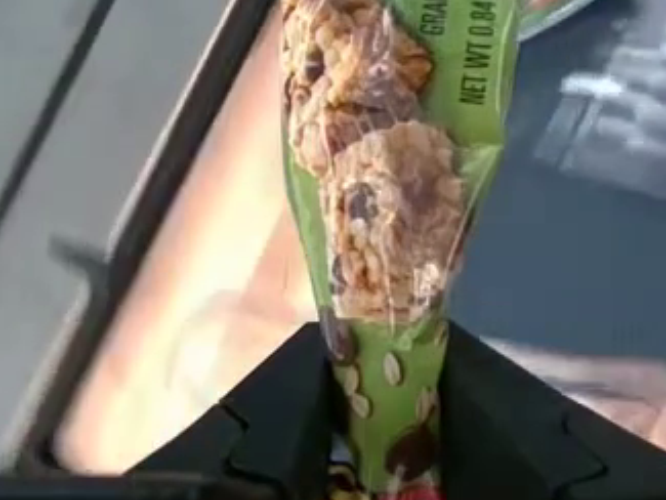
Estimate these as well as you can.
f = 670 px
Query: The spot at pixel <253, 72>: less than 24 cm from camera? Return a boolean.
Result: False
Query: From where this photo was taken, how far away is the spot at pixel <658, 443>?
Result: 33.0 cm
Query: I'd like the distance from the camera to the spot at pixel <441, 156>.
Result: 8.6 cm
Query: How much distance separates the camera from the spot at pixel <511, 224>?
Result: 38.8 cm
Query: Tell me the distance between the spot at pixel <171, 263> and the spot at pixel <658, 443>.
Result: 33.4 cm
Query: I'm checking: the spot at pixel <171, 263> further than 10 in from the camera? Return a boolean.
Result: True
